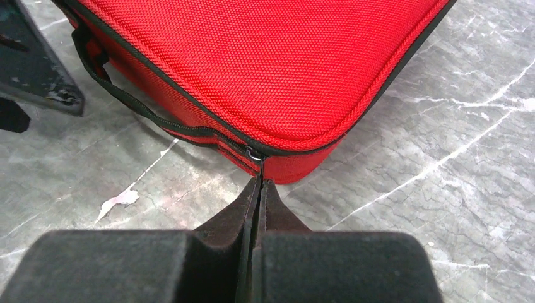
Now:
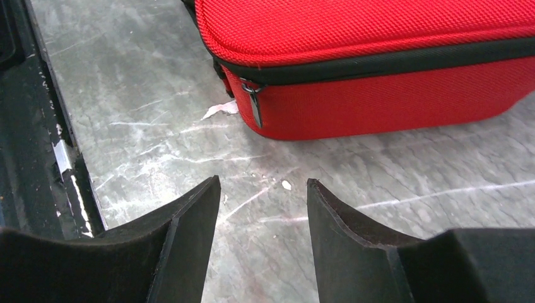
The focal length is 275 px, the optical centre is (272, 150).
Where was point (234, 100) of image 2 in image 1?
[129, 188]
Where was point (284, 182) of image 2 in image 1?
hidden
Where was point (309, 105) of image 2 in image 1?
moved
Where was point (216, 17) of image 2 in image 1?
moved
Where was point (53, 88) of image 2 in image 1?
out of view
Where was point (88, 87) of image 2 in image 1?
out of view
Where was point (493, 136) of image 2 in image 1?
[373, 150]
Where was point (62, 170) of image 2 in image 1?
out of view
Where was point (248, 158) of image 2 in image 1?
hidden
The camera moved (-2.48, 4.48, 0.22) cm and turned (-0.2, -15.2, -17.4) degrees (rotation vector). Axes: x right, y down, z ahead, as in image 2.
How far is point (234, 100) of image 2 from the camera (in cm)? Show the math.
Same point in image 1: (129, 188)
Lens distortion: small
Without the rotation = (129, 188) rotated by (0.2, 15.2, 17.4) degrees = (207, 154)
Disparity in y = 154 - 100 = 54 px
Pixels from centre = 154 - 150 = 4 px
Depth = (focal length · move down - pixels from centre · move ahead) / disparity = (275 · 4.48 - 4 · 0.22) / 54 = (1232 - 0.88) / 54 = 1231.12 / 54 = 22.8 cm
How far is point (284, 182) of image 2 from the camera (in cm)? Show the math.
Same point in image 1: hidden, so can't triangulate
Depth ≈ 20.6 cm
